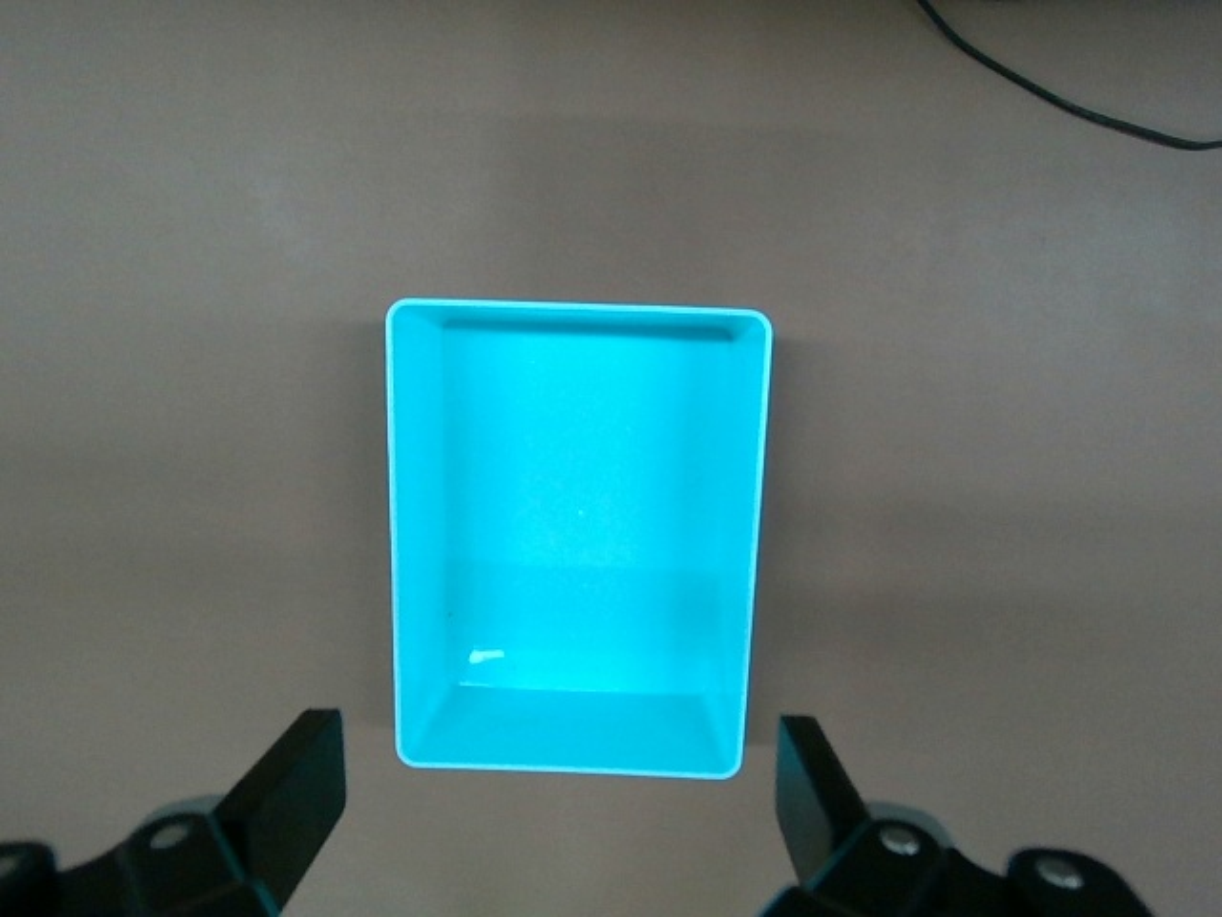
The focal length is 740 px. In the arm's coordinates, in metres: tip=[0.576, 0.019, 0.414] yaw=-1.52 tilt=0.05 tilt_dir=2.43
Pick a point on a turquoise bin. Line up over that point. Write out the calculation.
Turquoise bin: at (579, 444)
Going straight down, the gripper lands at: (613, 459)
Error right in the picture ≈ -0.026 m
Error up in the picture ≈ 0.011 m
Picture right, in the arm's axes = (cos(yaw), sin(yaw)) = (cos(-1.52), sin(-1.52)) = (0.051, -0.999)
Picture up, in the arm's axes = (-sin(yaw), cos(yaw)) = (0.999, 0.051)
Move = error right × picture right + error up × picture up = -0.026 × (0.051, -0.999) + 0.011 × (0.999, 0.051) = (0.010, 0.027) m
Target = tip + move = (0.576, 0.019) + (0.010, 0.027) = (0.586, 0.046) m
Length of the move = √(0.010² + 0.027²) = 0.029 m
Lined up to begin with (within 0.02 m)? 0.029 ≥ 0.02, so no
